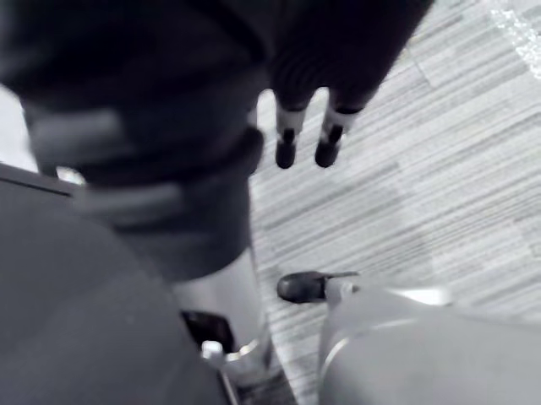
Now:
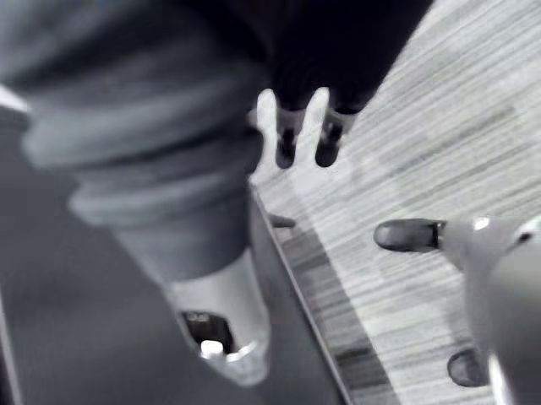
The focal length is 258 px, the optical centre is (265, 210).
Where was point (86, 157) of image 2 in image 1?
on the gripper
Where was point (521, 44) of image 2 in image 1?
[407, 113]
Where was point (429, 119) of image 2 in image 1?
[336, 165]
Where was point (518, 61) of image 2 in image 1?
[403, 126]
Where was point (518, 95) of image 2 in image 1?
[402, 154]
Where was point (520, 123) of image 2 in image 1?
[402, 176]
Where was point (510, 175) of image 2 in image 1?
[394, 218]
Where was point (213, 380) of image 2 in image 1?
out of view
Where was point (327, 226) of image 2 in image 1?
hidden
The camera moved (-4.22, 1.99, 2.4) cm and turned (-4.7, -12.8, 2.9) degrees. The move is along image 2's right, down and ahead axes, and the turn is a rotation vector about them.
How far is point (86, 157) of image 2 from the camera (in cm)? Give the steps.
In image 1: it moves with the camera, so can't triangulate
Depth by eye ≈ 4.9 cm
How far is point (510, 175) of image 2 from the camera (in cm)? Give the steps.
In image 1: (394, 218)
Lens distortion: small
Without the rotation = (394, 218) rotated by (4.7, 12.8, -2.9) degrees = (477, 187)
Parallax in x = 477 - 510 = -33 px
Pixels from centre = 477 - 265 = 212 px
Depth = (focal length · move right - pixels from centre · move ahead) / parallax = (258 · (-4.22) - 212 · 2.4) / (-33) = (-1088.76 - 508.8) / (-33) = -1597.56 / (-33) = 48.4 cm
